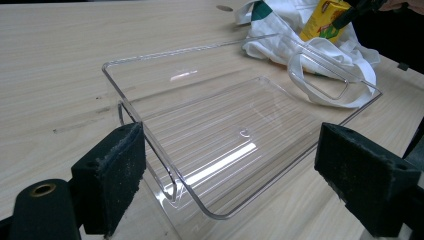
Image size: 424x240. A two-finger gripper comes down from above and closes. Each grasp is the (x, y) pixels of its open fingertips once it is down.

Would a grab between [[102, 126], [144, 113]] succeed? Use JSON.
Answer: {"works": true}

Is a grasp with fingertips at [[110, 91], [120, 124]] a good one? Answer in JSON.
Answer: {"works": false, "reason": "too_narrow"}

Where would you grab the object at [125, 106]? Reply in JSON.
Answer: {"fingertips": [[103, 120], [137, 108]]}

